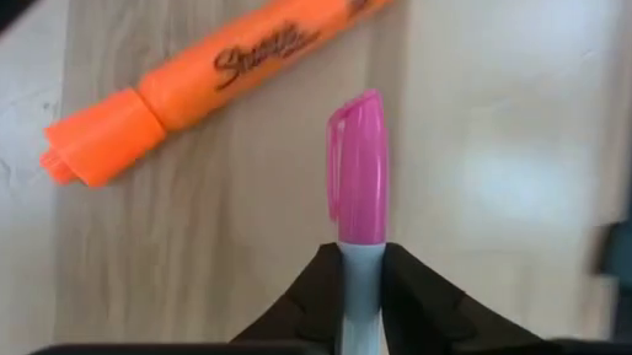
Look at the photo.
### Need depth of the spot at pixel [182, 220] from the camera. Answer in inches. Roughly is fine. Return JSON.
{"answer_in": 5}

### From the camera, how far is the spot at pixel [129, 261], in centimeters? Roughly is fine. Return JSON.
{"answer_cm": 13}

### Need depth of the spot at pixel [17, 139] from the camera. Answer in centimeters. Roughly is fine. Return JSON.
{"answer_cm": 12}

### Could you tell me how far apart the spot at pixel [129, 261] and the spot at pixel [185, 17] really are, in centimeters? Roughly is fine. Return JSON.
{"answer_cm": 8}

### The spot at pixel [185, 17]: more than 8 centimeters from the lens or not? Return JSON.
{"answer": true}

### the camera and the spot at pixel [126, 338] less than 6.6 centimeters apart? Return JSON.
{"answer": false}

